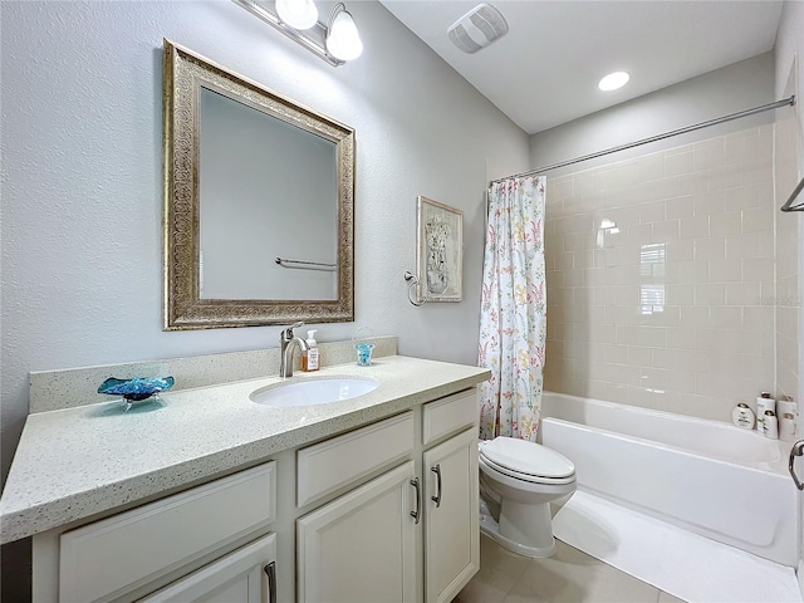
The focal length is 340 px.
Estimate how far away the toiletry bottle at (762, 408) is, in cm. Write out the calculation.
Edge pixels: (764, 391), (763, 432)
Real size ≈ 22.7 cm
Size in pixels = √((764 - 763)² + (432 - 391)²) = 41 px
Distance from the camera = focal length × real size / size in pixels = 340 × 22.7 / 41 = 188.2 cm
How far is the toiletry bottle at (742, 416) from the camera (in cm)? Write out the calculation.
Edge pixels: (744, 402), (744, 429)
Real size ≈ 15.2 cm
Size in pixels = 429 - 402 = 27 px
Distance from the camera = focal length × real size / size in pixels = 340 × 15.2 / 27 = 191.4 cm
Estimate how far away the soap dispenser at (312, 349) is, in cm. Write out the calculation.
Edge pixels: (310, 329), (310, 371)
Real size ≈ 16.1 cm
Size in pixels = 371 - 329 = 42 px
Distance from the camera = focal length × real size / size in pixels = 340 × 16.1 / 42 = 130.3 cm
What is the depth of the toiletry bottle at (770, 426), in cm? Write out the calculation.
Edge pixels: (770, 410), (770, 438)
Real size ≈ 15.6 cm
Size in pixels = 438 - 410 = 28 px
Distance from the camera = focal length × real size / size in pixels = 340 × 15.6 / 28 = 189.4 cm
